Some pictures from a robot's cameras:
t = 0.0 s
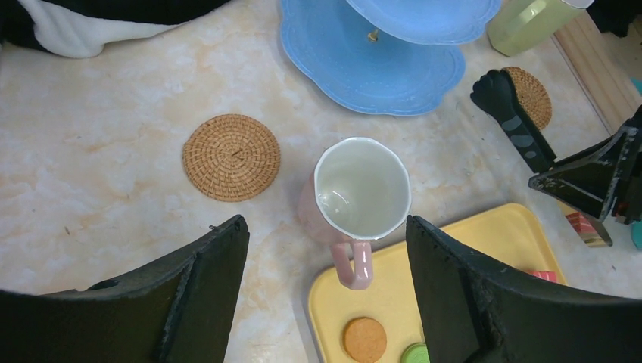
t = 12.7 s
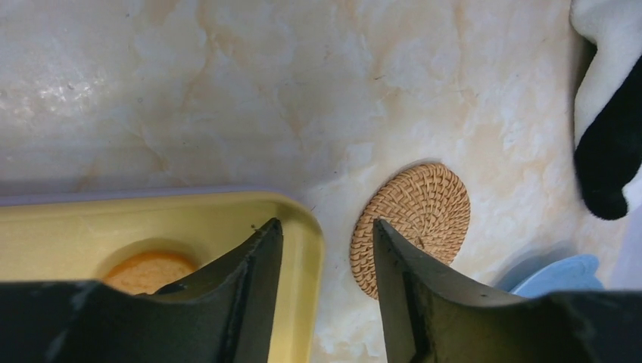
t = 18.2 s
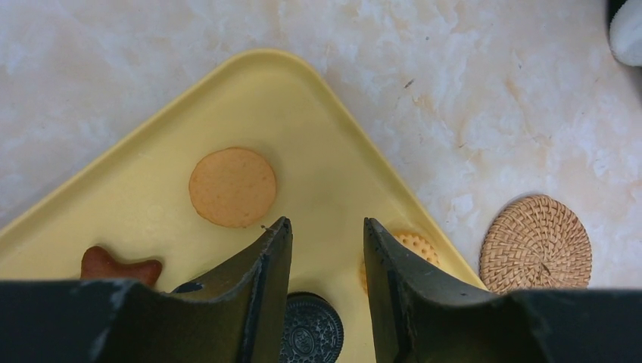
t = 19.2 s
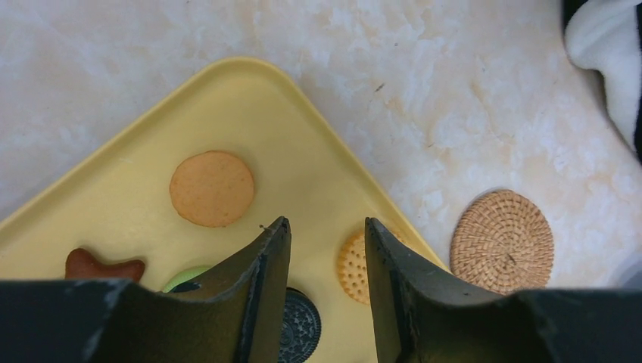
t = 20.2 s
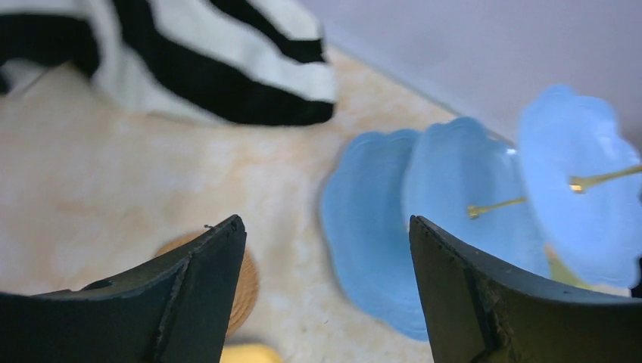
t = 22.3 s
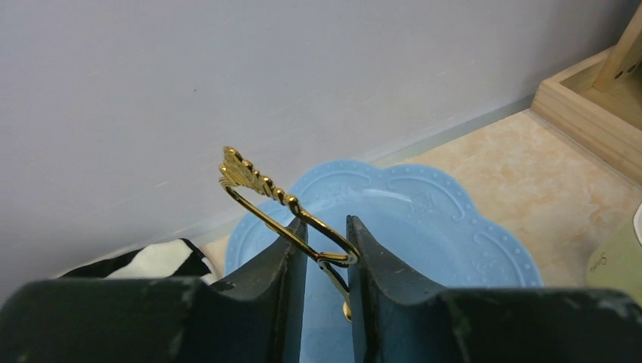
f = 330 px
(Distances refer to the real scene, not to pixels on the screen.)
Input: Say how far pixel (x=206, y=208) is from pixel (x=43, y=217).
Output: Roughly 17.8 centimetres.
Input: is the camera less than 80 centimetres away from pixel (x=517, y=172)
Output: Yes.
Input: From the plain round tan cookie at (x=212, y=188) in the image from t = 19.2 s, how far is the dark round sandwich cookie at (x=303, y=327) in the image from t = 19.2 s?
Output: Roughly 9.5 centimetres.
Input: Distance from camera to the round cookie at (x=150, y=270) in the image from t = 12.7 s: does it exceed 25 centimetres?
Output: No.
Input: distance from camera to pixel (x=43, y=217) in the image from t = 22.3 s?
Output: Roughly 37.3 centimetres.
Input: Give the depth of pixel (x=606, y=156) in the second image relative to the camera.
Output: Roughly 27.0 centimetres.
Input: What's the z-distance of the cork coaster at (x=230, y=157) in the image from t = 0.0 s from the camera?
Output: Roughly 34.5 centimetres.
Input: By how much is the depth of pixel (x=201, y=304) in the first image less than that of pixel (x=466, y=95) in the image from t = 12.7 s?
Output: 10.4 centimetres.
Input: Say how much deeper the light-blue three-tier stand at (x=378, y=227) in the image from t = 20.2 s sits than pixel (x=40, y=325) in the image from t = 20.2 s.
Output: Roughly 34.9 centimetres.
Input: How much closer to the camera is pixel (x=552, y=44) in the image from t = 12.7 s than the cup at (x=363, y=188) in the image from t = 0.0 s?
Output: 10.3 centimetres.
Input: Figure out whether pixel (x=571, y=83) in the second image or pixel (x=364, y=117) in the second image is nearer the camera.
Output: Pixel (x=364, y=117) in the second image.
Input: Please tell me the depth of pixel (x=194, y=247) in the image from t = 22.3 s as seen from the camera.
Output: Roughly 42.4 centimetres.
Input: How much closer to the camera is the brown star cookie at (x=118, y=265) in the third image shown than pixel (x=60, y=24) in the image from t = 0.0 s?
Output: 14.8 centimetres.
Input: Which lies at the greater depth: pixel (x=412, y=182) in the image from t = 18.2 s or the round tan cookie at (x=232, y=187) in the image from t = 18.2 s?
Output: Pixel (x=412, y=182) in the image from t = 18.2 s.
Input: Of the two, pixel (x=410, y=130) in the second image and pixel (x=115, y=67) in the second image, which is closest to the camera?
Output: Pixel (x=115, y=67) in the second image.
